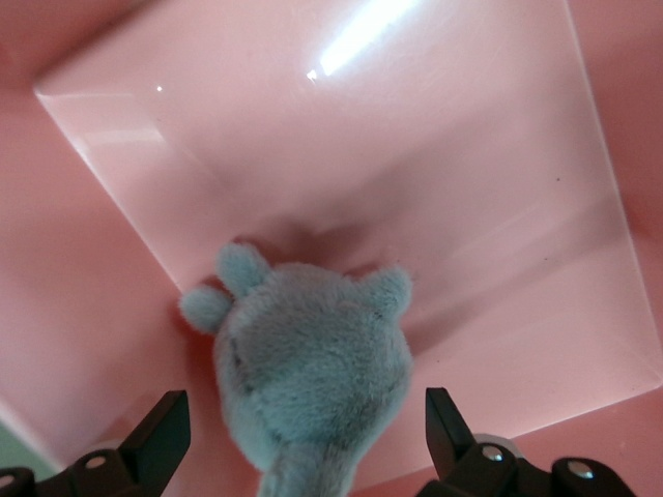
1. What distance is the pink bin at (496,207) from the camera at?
19.2 cm
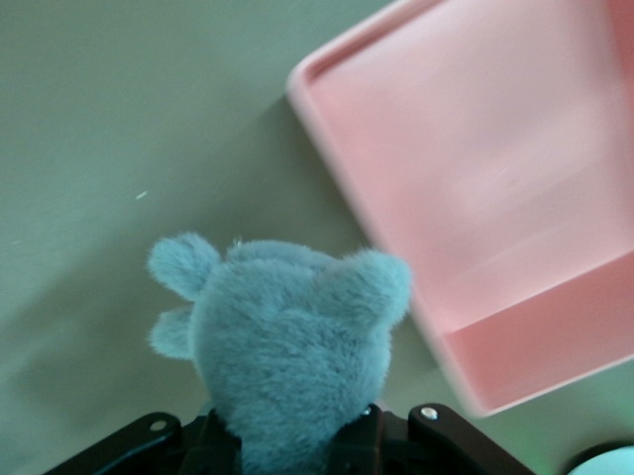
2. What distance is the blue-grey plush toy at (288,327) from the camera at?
9.9 cm
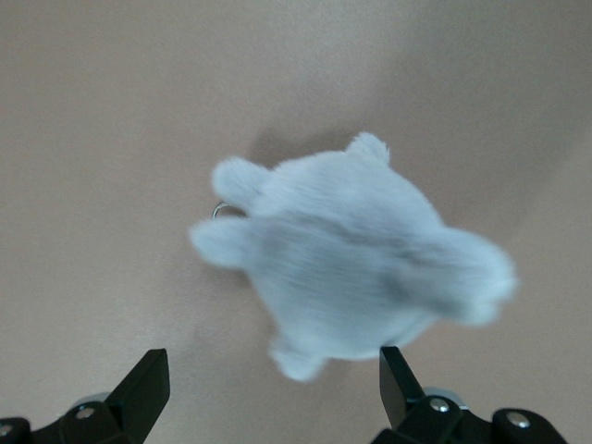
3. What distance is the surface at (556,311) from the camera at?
20.4 cm
